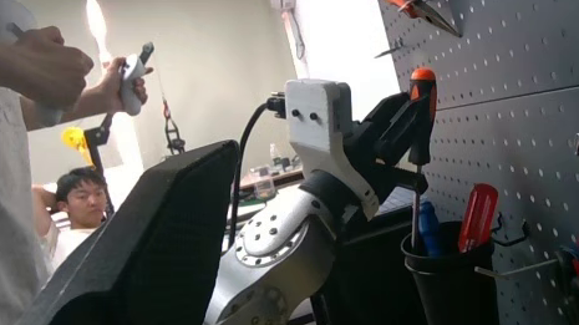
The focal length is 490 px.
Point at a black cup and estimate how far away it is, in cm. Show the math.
Location: (473, 301)
Edges: (425, 310), (494, 286)
Apparent size = √((494 − 425)² + (310 − 286)²) = 73 px
Actual size ≈ 6.3 cm
Depth = focal length × actual size ÷ apparent size = 490 × 6.3 ÷ 73 = 42.3 cm
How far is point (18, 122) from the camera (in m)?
0.762
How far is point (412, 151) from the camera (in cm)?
44.7
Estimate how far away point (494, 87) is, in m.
0.418
